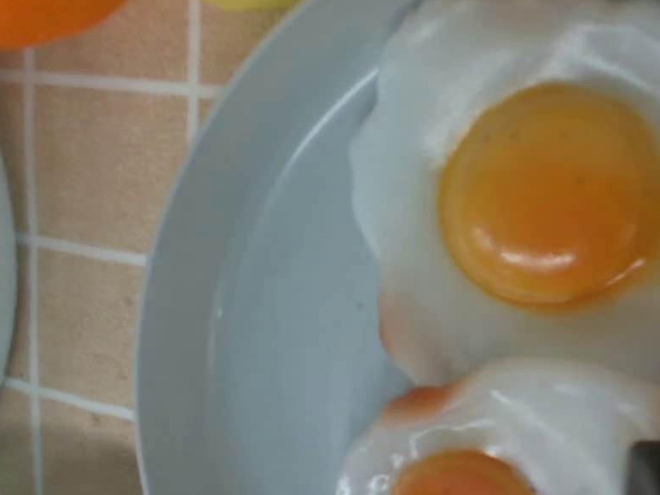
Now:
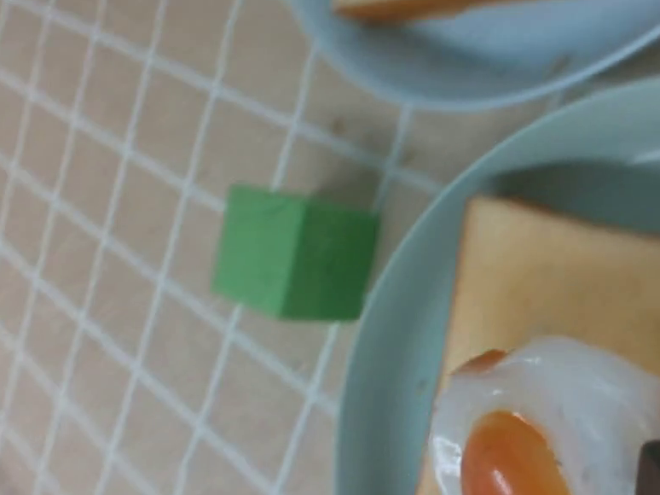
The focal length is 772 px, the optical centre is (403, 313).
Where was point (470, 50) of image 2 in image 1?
out of view
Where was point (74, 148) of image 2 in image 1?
out of view
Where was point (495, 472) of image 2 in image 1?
moved
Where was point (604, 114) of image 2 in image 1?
out of view
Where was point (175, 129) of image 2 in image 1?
out of view
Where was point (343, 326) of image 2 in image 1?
out of view
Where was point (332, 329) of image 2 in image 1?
out of view
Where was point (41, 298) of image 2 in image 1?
out of view
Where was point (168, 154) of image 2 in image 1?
out of view
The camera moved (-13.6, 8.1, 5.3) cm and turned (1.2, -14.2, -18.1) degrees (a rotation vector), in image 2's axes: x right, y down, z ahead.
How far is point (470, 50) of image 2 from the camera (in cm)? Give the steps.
Same point in image 1: out of view, so can't triangulate
Estimated depth ≈ 22.6 cm
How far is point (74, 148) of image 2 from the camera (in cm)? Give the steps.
Same point in image 1: out of view, so can't triangulate
Estimated depth ≈ 37.2 cm
